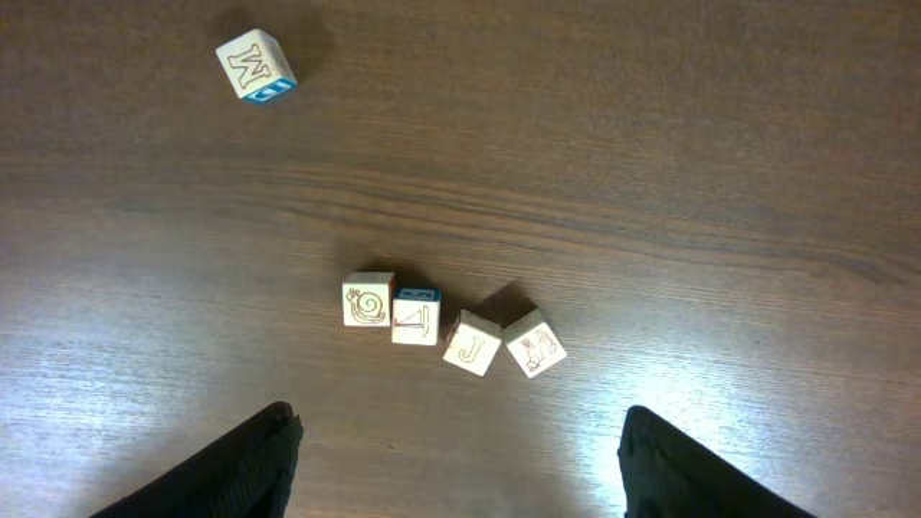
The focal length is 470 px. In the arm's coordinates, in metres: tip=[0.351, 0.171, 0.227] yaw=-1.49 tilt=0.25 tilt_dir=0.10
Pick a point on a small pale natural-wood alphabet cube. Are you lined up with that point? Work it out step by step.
Small pale natural-wood alphabet cube: pixel (475, 337)
Spot straight below the gripper: (460, 246)
Offset right in the picture ≈ 0.011 m
Offset up in the picture ≈ -0.056 m
Picture right, in the arm's axes = (cos(yaw), sin(yaw)) = (cos(-1.49), sin(-1.49)) = (0.081, -0.997)
Picture up, in the arm's axes = (-sin(yaw), cos(yaw)) = (0.997, 0.081)
Move = offset right * picture right + offset up * picture up = 0.011 * (0.081, -0.997) + (-0.056) * (0.997, 0.081) = (-0.055, -0.016) m
Goal = tip + move = (0.351, 0.171) + (-0.055, -0.016) = (0.296, 0.155) m
Length of the move = sqrt((-0.055)^2 + (-0.016)^2) = 0.057 m
Lined up (within 0.02 m)? 0.057 >= 0.02, so no
